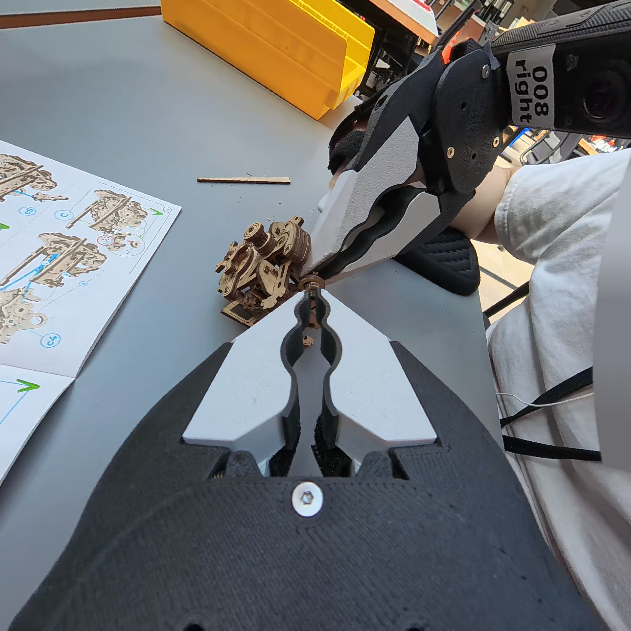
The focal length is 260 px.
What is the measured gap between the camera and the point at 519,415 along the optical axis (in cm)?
23.8

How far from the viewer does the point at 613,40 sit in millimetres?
101

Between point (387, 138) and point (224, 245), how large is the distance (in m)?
0.147

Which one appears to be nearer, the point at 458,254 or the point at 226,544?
the point at 226,544

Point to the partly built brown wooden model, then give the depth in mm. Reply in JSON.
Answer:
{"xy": [263, 269], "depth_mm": 149}

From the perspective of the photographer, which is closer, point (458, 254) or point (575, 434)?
point (575, 434)

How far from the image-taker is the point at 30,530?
0.109 m

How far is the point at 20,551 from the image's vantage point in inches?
4.14

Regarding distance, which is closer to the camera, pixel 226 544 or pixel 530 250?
pixel 226 544

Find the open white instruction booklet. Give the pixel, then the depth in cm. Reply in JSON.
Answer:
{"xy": [71, 245], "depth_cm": 17.3}

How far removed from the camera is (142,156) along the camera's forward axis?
0.239 m

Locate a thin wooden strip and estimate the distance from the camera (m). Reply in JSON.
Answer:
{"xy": [244, 180], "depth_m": 0.273}

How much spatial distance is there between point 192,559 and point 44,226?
0.226 m

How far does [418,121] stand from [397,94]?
19 mm

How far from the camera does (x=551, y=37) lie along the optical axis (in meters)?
0.121

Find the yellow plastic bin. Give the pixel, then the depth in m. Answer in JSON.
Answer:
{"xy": [273, 47], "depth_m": 0.370}

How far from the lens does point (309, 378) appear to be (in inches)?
7.61

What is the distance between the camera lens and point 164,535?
0.046 meters

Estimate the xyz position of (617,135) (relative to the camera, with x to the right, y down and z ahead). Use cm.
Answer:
(13.4, -8.0, 11.8)

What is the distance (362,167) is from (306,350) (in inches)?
5.02

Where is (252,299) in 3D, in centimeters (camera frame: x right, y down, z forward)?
(-3.7, -1.0, 15.8)
